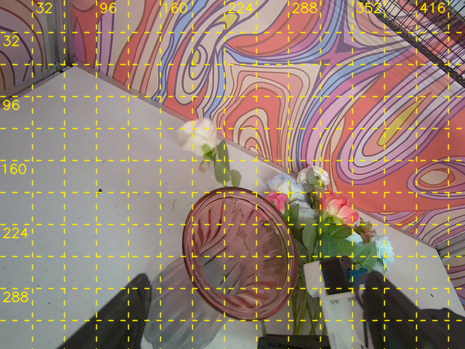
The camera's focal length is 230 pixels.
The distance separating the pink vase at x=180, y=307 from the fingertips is 18 centimetres.
